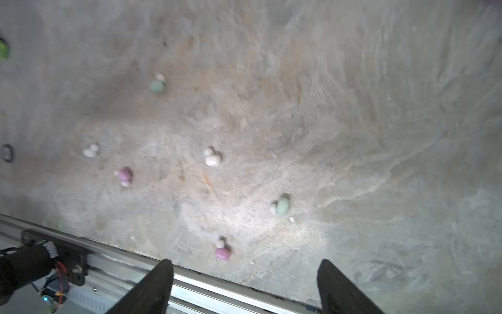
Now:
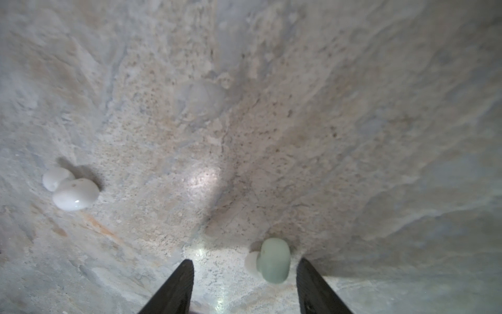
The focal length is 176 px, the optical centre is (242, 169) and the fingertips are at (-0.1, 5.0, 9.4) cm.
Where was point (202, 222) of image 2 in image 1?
[256, 186]
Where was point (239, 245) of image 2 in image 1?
[268, 201]
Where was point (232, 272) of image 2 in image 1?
[259, 216]
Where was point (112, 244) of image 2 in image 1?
[206, 190]
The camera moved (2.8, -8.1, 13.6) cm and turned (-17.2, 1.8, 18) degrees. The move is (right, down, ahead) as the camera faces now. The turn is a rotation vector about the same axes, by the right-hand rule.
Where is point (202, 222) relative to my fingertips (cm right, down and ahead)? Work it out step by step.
In image 1: (256, 186)
Lens distortion: small
Corrected for the turn = (256, 186) rotated by (17.2, -1.8, -18) degrees = (247, 129)
Parallax in y = 129 - 222 = -93 px
Pixels from centre = 129 - 169 = -40 px
Depth = (focal length * move down - pixels from centre * move ahead) / parallax = (176 * (-8.1) - (-40) * 13.6) / (-93) = (-1425.6 - (-544)) / (-93) = -881.6 / (-93) = 9.5 cm
Right of the camera ≈ -2.1 cm
Down from the camera ≈ 2.7 cm
From the fingertips = (right, down, depth) - fingertips = (-2.1, 2.7, 9.5) - (-0.1, 5.0, 9.4) = (-2.0, -2.3, 0.1) cm
Would the fingertips close on that exact spot? no
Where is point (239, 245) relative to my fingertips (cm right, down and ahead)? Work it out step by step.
In image 1: (268, 201)
Lens distortion: small
Corrected for the turn = (268, 201) rotated by (17.2, -1.8, -18) degrees = (263, 140)
Parallax in y = 140 - 245 = -105 px
Pixels from centre = 140 - 169 = -29 px
Depth = (focal length * move down - pixels from centre * move ahead) / parallax = (176 * (-8.1) - (-29) * 13.6) / (-105) = (-1425.6 - (-394.4)) / (-105) = -1031.2 / (-105) = 9.8 cm
Right of the camera ≈ -0.1 cm
Down from the camera ≈ 4.0 cm
From the fingertips = (right, down, depth) - fingertips = (-0.1, 4.0, 9.8) - (-0.1, 5.0, 9.4) = (0.0, -1.0, 0.4) cm
Would the fingertips close on that exact spot? maybe
